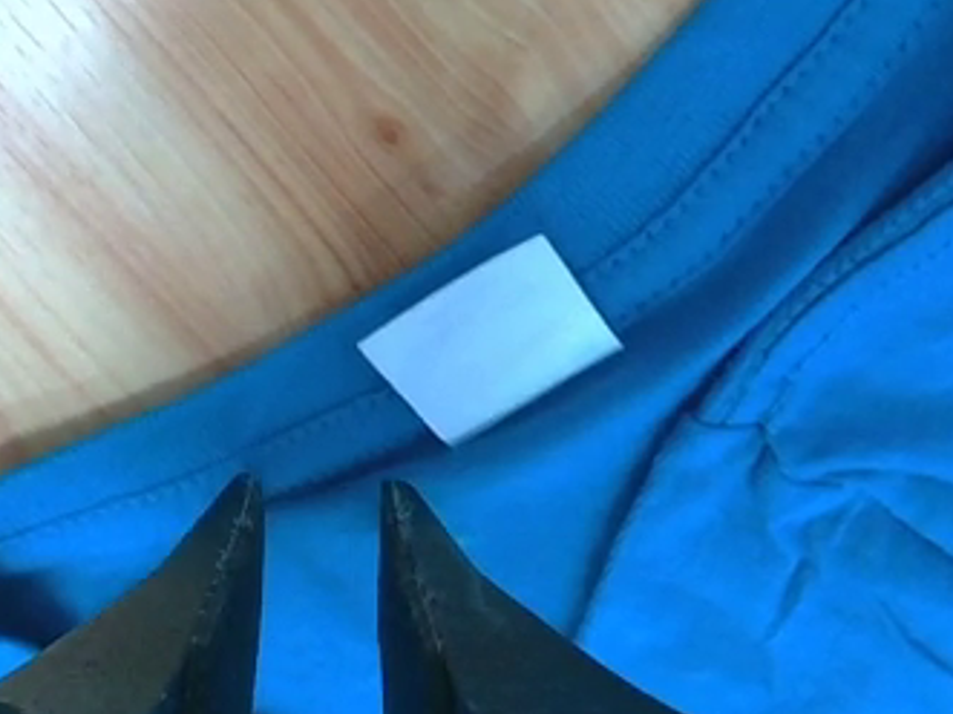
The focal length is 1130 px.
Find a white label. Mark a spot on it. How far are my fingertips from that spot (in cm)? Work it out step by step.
Where the fingertips would meet: pixel (319, 511), depth ≈ 14.9 cm
White label: pixel (511, 332), depth ≈ 13.8 cm
Ahead = object depth - fingertip depth = 13.8 - 14.9 = -1.1 cm
Right of the fingertips ≈ 2.4 cm
Down from the fingertips ≈ -2.3 cm
Total distance = √(ahead² + right² + down²) = √((-1.1)² + 2.4² + (-2.3)²) = 3.5 cm
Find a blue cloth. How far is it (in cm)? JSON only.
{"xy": [893, 470], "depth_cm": 14.8}
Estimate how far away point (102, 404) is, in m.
0.148
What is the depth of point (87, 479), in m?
0.148
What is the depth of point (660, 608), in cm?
16.1
